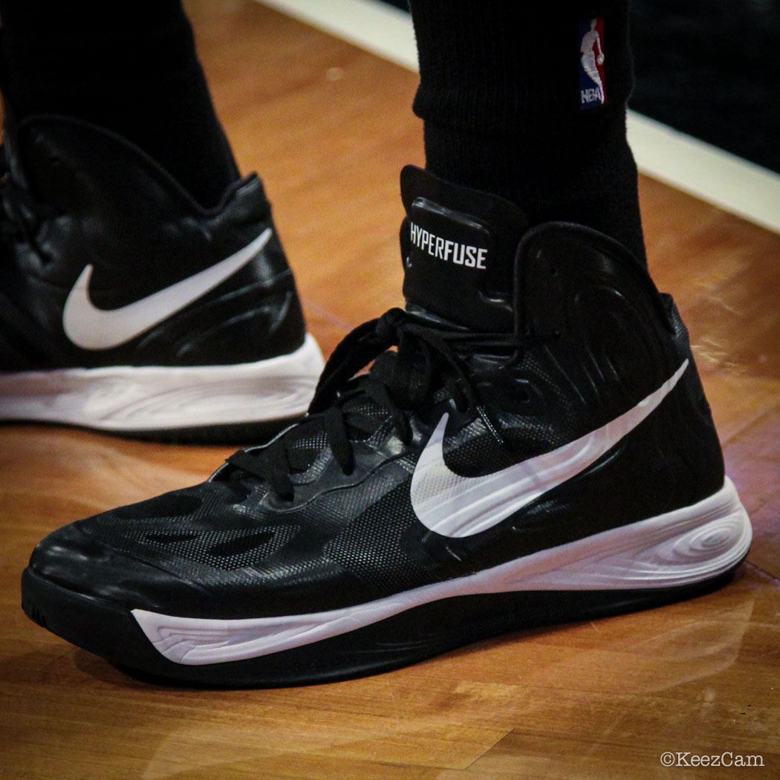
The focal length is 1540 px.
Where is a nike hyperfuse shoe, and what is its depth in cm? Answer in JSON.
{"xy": [432, 479], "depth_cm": 66.6}
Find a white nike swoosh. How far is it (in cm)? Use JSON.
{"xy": [514, 481], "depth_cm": 66.9}
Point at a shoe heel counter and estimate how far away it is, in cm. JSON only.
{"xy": [695, 405], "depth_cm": 69.4}
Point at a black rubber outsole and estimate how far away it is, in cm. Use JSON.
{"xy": [344, 648], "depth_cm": 67.2}
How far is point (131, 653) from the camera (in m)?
0.67
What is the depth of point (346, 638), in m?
0.67
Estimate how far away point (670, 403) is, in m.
0.68
